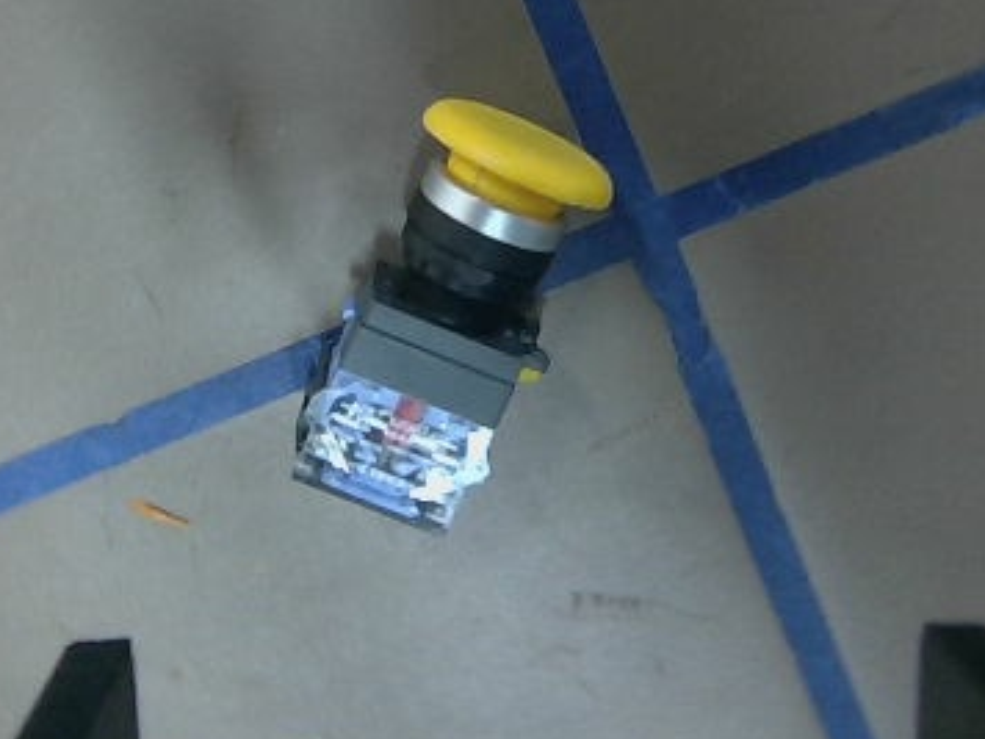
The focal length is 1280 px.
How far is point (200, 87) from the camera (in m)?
0.258
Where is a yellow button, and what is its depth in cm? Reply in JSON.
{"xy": [510, 161], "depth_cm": 23.0}
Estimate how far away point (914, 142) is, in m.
0.262
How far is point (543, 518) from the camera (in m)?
0.277
